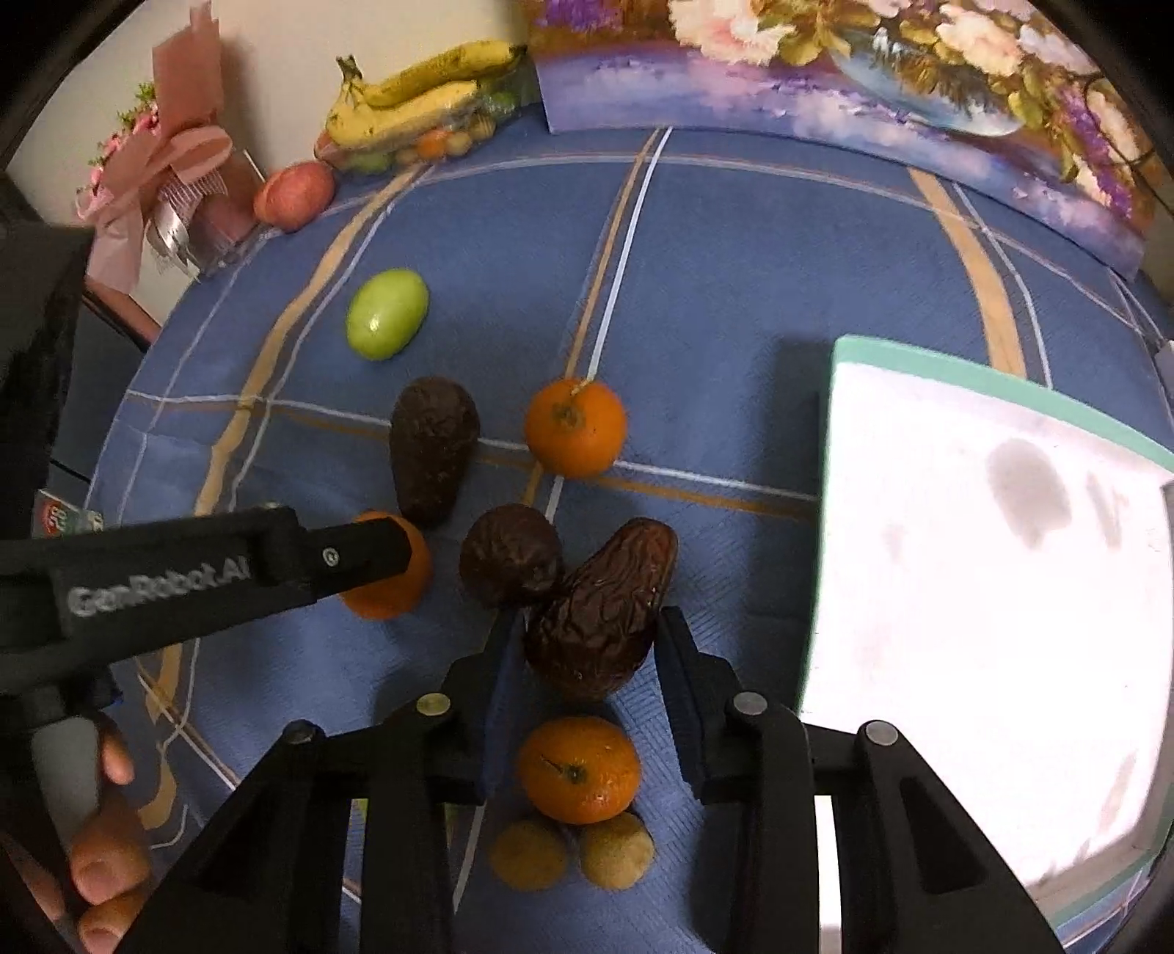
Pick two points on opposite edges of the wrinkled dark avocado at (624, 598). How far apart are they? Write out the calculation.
Real size ≈ 5.2 cm
Opposite edges: (550, 681), (676, 543)
Apparent size = √((676 − 550)² + (681 − 543)²) = 187 px
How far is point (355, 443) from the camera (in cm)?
19.6
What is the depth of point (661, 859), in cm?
11.4
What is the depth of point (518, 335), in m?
0.197
